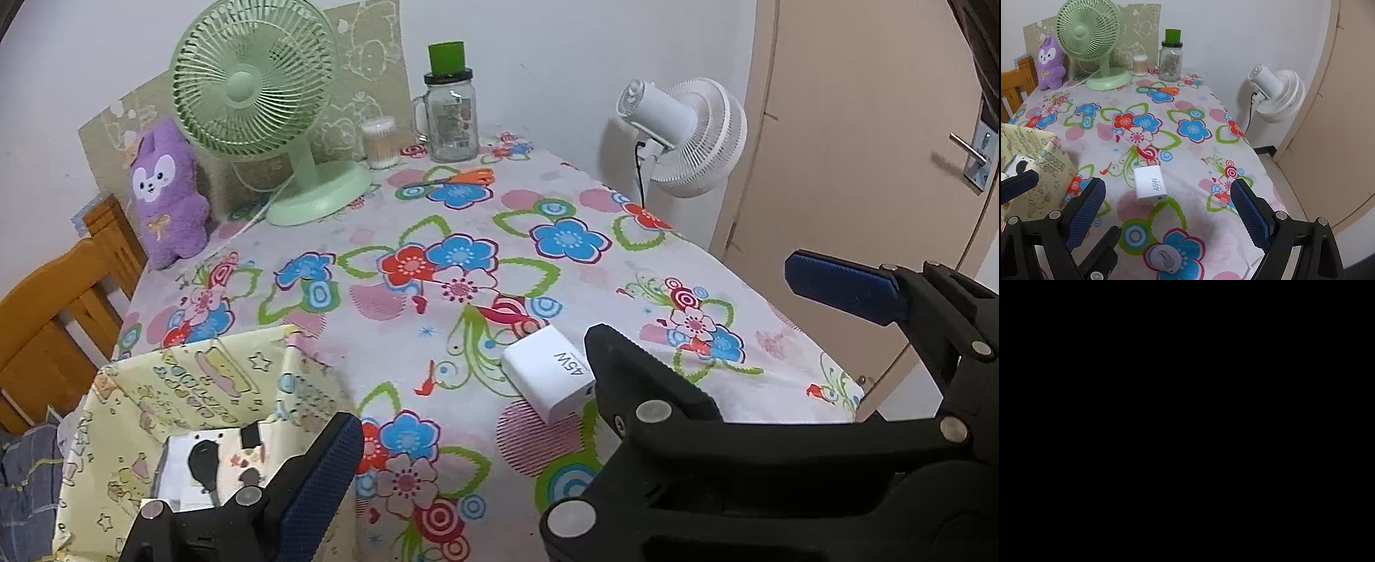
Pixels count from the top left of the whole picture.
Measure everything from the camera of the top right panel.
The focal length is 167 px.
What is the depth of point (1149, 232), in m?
0.208
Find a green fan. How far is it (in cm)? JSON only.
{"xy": [1090, 38], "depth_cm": 35.5}
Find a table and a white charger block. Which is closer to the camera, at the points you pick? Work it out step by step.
Table: pixel (1196, 154), depth ≈ 32.6 cm
White charger block: pixel (1149, 184), depth ≈ 24.2 cm
Comparison: 24.2 < 32.6
Answer: white charger block
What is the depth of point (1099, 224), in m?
0.209
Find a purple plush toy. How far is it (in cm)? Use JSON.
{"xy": [1050, 62], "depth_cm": 46.0}
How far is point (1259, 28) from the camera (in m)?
0.582
